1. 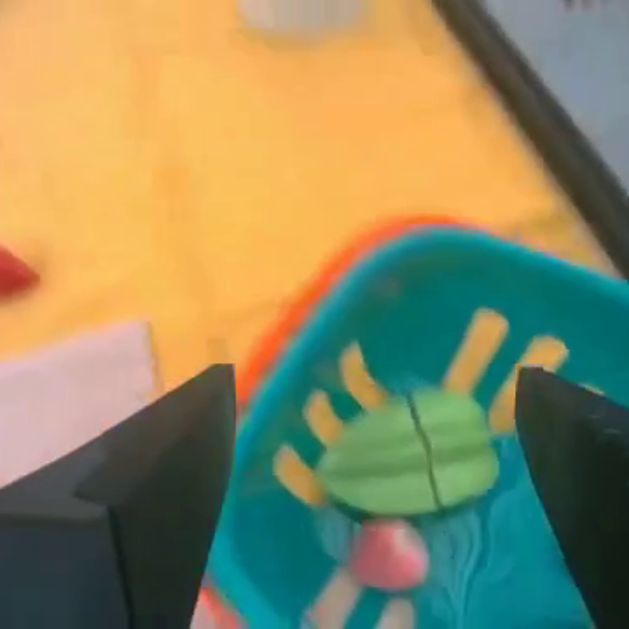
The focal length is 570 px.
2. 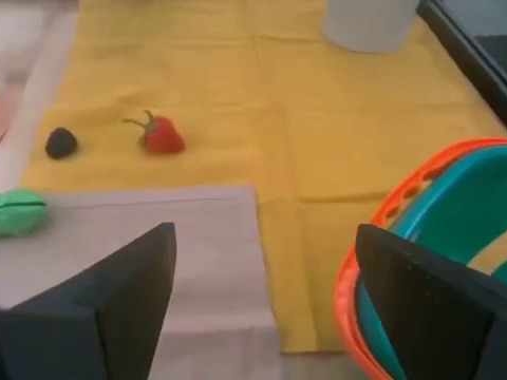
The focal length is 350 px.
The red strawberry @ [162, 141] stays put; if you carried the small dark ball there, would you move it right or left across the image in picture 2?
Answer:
Right
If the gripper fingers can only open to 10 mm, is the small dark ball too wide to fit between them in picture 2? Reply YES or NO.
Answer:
YES
